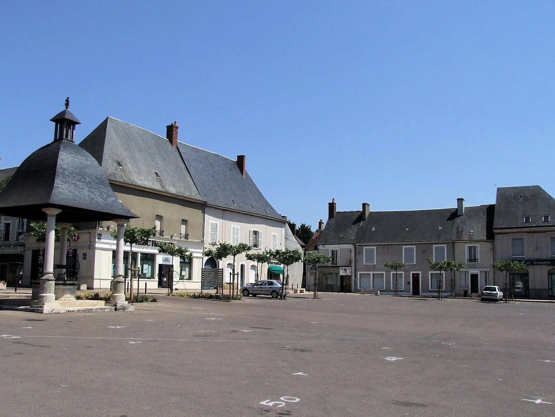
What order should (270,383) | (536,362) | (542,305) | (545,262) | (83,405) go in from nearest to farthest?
(83,405) < (270,383) < (536,362) < (542,305) < (545,262)

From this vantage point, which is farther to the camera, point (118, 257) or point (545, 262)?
point (545, 262)

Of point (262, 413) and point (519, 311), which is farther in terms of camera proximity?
point (519, 311)

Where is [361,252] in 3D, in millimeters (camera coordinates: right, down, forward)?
(9074, 4722, 56607)

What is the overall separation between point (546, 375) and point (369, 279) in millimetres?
47651

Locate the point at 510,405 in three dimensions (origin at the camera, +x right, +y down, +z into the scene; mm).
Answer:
(2907, 2464, 6501)

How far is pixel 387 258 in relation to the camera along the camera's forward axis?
55.1 meters

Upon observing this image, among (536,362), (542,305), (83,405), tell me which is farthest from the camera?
(542,305)

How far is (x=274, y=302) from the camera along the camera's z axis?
3041cm

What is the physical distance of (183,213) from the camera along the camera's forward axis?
4173 centimetres

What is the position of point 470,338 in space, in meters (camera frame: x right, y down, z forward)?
(5.19, 3.49, 14.00)

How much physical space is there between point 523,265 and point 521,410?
149ft

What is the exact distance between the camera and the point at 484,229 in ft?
169

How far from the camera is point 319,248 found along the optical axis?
59115 mm

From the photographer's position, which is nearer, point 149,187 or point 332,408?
point 332,408

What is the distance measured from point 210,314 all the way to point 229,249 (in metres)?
14.1

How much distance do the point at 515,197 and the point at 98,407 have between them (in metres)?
53.0

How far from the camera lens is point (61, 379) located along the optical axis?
22.7ft

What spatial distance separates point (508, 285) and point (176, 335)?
42331mm

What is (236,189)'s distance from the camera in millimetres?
49569

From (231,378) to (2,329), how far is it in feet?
22.7

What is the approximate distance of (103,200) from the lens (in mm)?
18730

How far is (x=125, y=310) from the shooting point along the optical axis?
18472 mm
